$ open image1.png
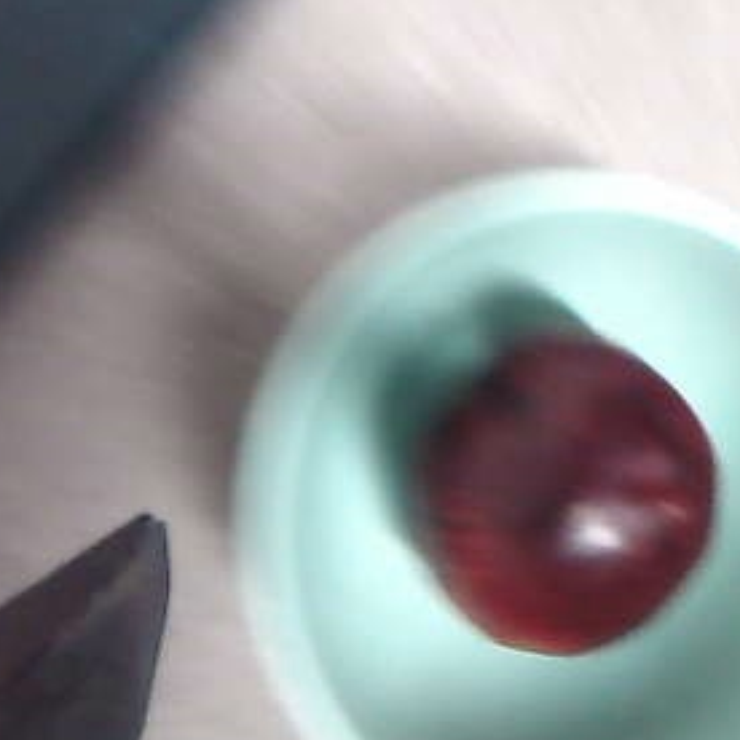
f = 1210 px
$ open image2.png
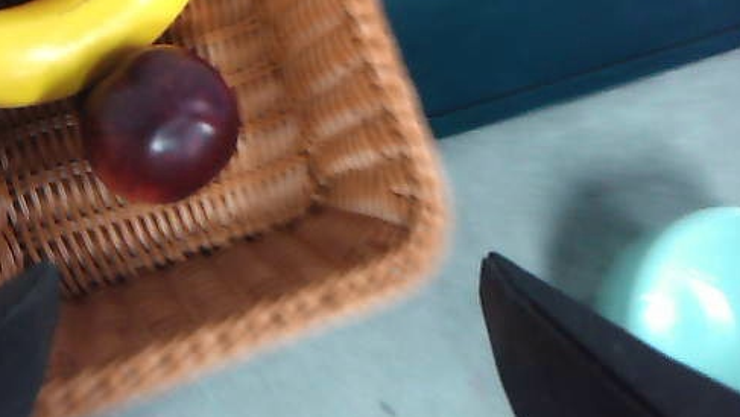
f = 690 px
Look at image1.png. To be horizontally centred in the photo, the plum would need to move left.
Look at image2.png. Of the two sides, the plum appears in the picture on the left.
